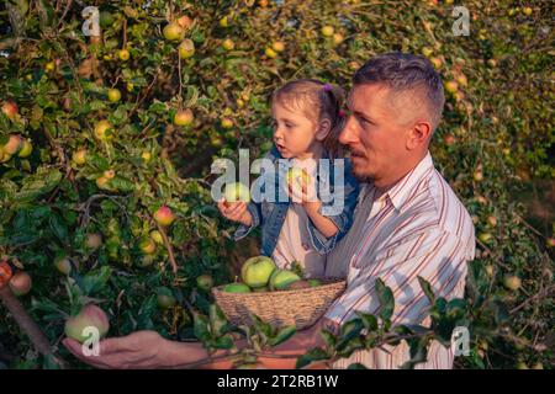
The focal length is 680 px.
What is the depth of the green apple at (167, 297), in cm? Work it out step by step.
Edges: (165, 287), (165, 308)
Physical size: about 6.7 cm
Size in the image = 308 - 287 = 21 px
Distance = focal length * physical size / size in the image = 680 * 6.7 / 21 = 217.0 cm
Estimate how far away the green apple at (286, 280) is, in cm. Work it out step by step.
Edges: (269, 280), (301, 279)
Physical size: about 8.8 cm
Size in the image = sqrt((301 - 269)^2 + (280 - 279)^2) = 32 px
Distance = focal length * physical size / size in the image = 680 * 8.8 / 32 = 187.0 cm
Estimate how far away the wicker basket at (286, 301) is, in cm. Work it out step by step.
Edges: (212, 295), (345, 288)
Physical size: about 33.6 cm
Size in the image = sqrt((345 - 212)^2 + (295 - 288)^2) = 133 px
Distance = focal length * physical size / size in the image = 680 * 33.6 / 133 = 171.8 cm
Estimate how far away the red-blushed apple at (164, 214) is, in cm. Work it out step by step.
Edges: (157, 209), (171, 223)
Physical size: about 6.7 cm
Size in the image = sqrt((171 - 157)^2 + (223 - 209)^2) = 20 px
Distance = focal length * physical size / size in the image = 680 * 6.7 / 20 = 227.8 cm
